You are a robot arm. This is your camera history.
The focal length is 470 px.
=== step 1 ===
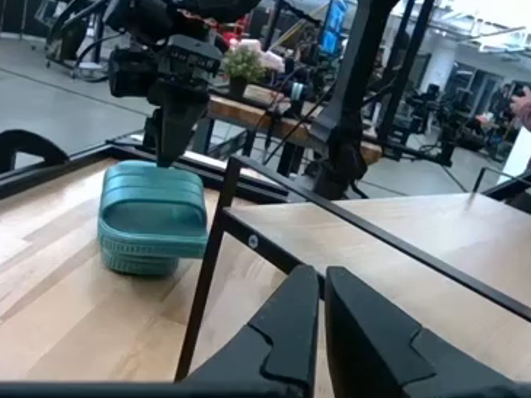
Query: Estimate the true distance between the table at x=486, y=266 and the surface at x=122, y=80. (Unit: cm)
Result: 42.3
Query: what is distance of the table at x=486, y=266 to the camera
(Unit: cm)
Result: 33.7
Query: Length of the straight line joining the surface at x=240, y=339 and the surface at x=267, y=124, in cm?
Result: 173.9
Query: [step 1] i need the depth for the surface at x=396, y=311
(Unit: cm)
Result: 7.9
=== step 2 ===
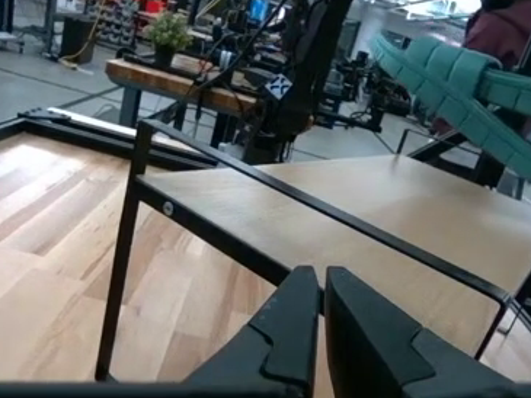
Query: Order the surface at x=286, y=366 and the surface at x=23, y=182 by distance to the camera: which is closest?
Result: surface at x=286, y=366
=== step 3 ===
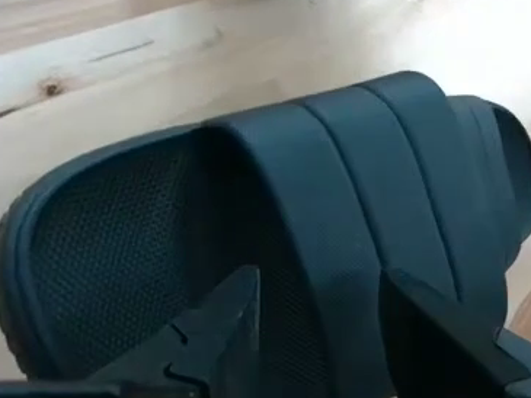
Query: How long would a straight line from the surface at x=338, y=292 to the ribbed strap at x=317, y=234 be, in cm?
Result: 1.5
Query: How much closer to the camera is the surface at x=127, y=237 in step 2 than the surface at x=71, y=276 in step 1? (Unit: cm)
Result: 15.9
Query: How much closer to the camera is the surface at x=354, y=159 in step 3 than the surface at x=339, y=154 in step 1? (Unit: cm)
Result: 63.7
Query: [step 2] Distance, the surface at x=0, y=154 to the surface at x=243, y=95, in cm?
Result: 119.5
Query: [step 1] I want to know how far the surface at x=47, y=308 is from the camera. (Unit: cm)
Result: 40.1
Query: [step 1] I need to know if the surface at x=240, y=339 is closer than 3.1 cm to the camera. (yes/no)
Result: No.
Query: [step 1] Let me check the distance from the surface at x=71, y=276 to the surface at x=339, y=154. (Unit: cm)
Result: 45.5
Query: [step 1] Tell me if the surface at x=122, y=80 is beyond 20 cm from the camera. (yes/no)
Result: Yes.
